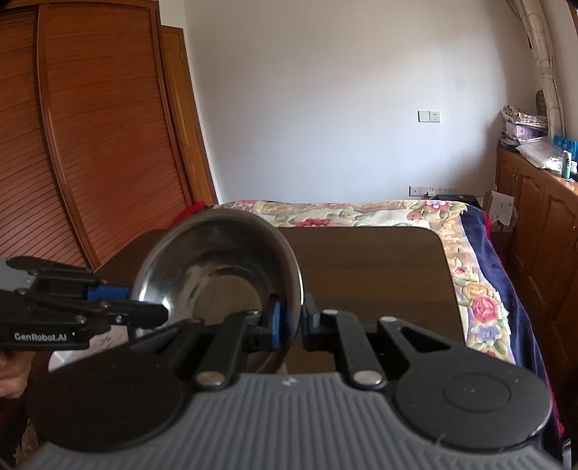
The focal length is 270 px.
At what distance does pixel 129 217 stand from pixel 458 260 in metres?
1.40

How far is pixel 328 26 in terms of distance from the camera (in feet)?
5.00

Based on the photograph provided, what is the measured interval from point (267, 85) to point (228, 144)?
2.164ft

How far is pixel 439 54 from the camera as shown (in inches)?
54.07

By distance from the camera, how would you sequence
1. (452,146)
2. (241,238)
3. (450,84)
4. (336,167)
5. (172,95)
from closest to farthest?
(241,238) → (172,95) → (450,84) → (452,146) → (336,167)

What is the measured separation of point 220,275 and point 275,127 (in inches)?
83.63

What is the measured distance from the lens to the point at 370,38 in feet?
4.89

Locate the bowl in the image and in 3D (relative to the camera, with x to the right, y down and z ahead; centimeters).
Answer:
[217,275], at (-5.2, 2.6, 17.8)

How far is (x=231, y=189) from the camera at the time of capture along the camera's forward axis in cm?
253.0

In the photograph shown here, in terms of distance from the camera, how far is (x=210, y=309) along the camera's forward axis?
16.9 centimetres

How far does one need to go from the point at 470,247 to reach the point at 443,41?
1565mm

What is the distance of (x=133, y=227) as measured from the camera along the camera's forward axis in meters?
1.09

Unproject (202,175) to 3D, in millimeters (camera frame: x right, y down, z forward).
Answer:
(-842, -576, 2342)

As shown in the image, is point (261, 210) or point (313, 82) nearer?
point (261, 210)

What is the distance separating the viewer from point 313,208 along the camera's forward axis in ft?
4.87

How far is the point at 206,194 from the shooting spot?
242.1 centimetres

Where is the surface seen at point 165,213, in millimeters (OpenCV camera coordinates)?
(-674, -122, 1292)

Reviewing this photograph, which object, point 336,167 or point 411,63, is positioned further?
point 336,167
